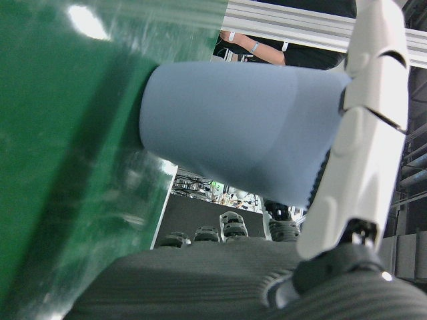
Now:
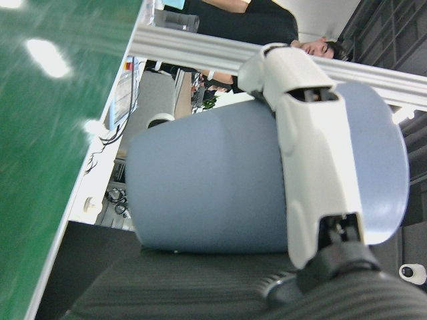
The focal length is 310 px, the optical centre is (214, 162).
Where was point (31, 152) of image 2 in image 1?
hidden
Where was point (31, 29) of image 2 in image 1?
out of view
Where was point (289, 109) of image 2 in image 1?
moved
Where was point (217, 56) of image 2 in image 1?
[293, 25]
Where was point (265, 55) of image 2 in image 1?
moved
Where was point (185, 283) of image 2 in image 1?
on the gripper
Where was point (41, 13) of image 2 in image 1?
out of view
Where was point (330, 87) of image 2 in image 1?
moved
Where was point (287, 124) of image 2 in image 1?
moved
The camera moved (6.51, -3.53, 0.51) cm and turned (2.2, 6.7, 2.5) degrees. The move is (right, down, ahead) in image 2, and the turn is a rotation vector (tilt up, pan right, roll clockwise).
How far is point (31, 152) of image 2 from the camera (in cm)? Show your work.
Same point in image 1: hidden, so can't triangulate
Depth by eye ≈ 19.7 cm
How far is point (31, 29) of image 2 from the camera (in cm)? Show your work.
Same point in image 1: out of view, so can't triangulate
Depth by eye ≈ 17.4 cm
